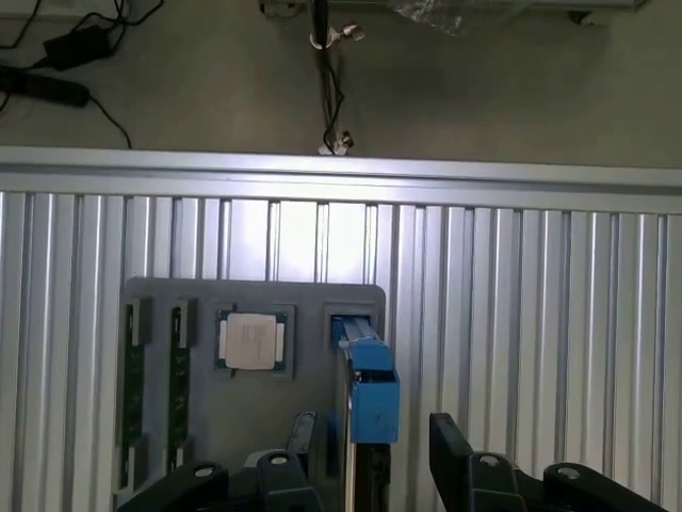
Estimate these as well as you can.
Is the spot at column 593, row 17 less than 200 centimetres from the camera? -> yes
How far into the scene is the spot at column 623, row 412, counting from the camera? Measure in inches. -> 13.3 inches
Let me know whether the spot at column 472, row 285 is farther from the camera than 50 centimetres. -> no
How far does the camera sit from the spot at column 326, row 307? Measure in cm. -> 32.4 centimetres
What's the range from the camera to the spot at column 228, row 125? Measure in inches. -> 46.9 inches
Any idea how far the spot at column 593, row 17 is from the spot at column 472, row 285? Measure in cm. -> 129.8 centimetres
